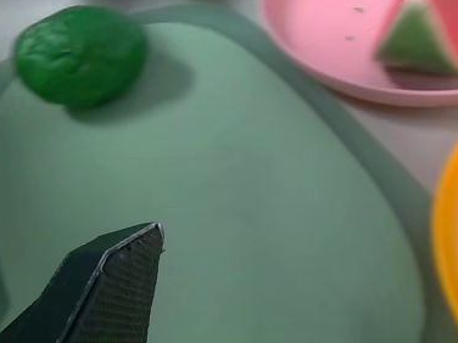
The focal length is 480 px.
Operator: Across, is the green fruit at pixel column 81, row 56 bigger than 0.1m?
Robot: no
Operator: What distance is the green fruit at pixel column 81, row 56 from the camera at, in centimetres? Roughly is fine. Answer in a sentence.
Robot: The z-distance from the camera to the green fruit at pixel column 81, row 56 is 25cm.
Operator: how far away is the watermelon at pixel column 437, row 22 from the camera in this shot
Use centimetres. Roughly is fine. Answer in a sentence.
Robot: The watermelon at pixel column 437, row 22 is at a depth of 23cm.
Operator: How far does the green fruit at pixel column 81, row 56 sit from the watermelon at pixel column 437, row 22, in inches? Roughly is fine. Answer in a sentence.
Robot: The actual distance between the watermelon at pixel column 437, row 22 and the green fruit at pixel column 81, row 56 is close to 7in.
